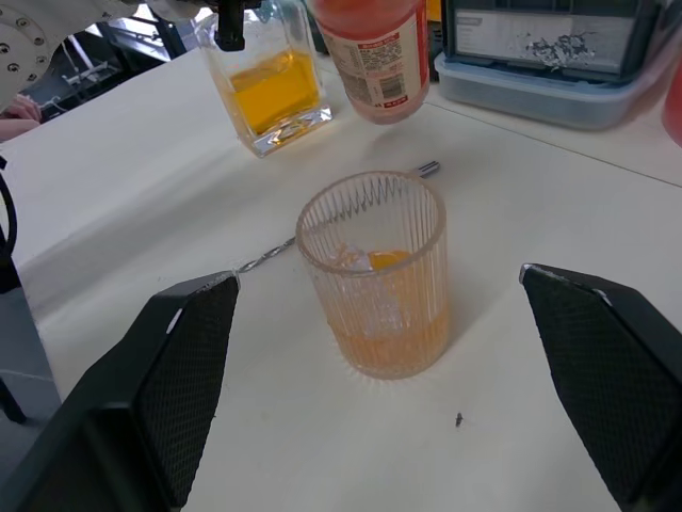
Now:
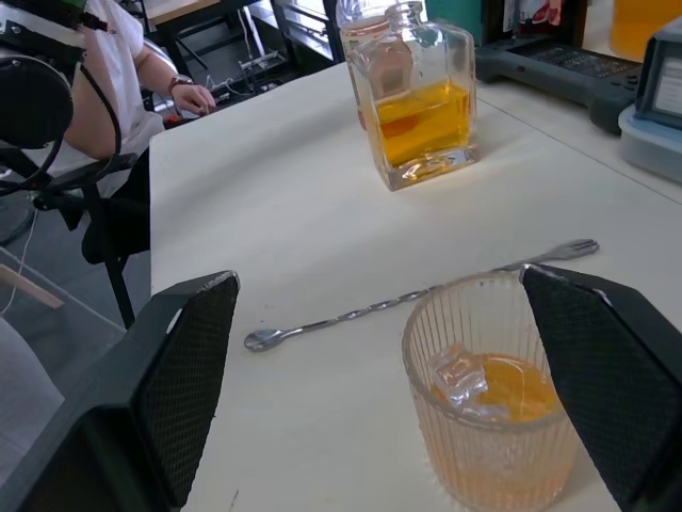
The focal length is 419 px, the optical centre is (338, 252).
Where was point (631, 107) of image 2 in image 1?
[441, 54]
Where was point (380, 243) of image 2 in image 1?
[261, 203]
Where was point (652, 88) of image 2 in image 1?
[452, 36]
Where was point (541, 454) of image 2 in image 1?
[420, 294]
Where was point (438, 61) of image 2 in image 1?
[278, 33]
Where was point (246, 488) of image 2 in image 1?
hidden
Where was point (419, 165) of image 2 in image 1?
[280, 130]
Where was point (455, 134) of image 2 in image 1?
[307, 98]
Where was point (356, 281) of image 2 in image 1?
[247, 238]
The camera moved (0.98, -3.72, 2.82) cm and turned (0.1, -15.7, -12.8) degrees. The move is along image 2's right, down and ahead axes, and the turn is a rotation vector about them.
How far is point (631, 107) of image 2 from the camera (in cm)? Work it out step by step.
Same point in image 1: (441, 54)
Lens distortion: small
Corrected for the turn = (441, 54) rotated by (-0.1, 15.7, 12.8) degrees = (624, 74)
Shift in y = 74 - 107 = -33 px
Pixels from centre = 74 - 252 = -178 px
Depth = (focal length * move down - pixels from centre * move ahead) / shift = (419 * (-3.72) - (-178) * 2.82) / (-33) = (-1558.68 - (-501.96)) / (-33) = -1056.72 / (-33) = 32.0 cm
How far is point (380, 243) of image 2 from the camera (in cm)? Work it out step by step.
Same point in image 1: (261, 203)
Lens distortion: small
Corrected for the turn = (261, 203) rotated by (-0.1, 15.7, 12.8) degrees = (388, 201)
Shift in y = 201 - 243 = -42 px
Pixels from centre = 201 - 252 = -51 px
Depth = (focal length * move down - pixels from centre * move ahead) / shift = (419 * (-3.72) - (-51) * 2.82) / (-42) = (-1558.68 - (-143.82)) / (-42) = -1414.86 / (-42) = 33.7 cm
